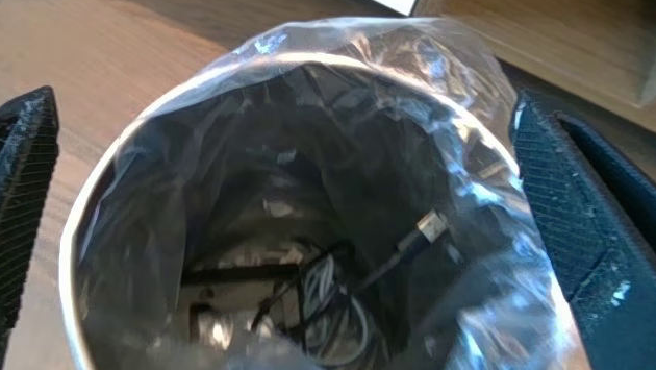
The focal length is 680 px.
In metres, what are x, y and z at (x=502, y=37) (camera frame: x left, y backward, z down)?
(-0.131, -0.538, -0.113)

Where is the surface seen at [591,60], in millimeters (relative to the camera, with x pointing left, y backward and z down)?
(-195, -538, -94)

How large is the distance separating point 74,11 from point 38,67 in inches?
2.81

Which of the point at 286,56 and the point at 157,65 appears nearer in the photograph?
the point at 286,56

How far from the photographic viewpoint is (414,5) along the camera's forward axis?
53.4cm

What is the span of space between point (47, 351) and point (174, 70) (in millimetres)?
278

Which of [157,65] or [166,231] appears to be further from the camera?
[157,65]

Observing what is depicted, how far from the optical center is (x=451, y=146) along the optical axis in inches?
11.72

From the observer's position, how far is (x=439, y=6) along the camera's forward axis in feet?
1.732

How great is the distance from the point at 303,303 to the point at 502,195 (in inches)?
10.28

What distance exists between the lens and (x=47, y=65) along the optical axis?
61.7cm

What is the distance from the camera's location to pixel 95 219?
0.265 metres

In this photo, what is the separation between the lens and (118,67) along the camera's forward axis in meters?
0.627

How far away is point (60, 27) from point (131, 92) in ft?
0.345

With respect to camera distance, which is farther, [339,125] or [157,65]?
[157,65]

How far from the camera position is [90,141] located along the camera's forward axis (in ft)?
1.950

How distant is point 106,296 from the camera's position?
26.9 centimetres

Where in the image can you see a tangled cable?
[334, 284]
